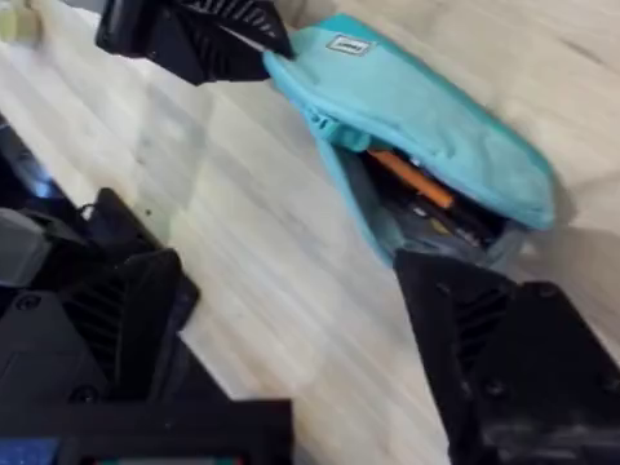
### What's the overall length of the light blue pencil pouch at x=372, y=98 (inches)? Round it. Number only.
9

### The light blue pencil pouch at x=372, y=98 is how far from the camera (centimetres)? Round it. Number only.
30

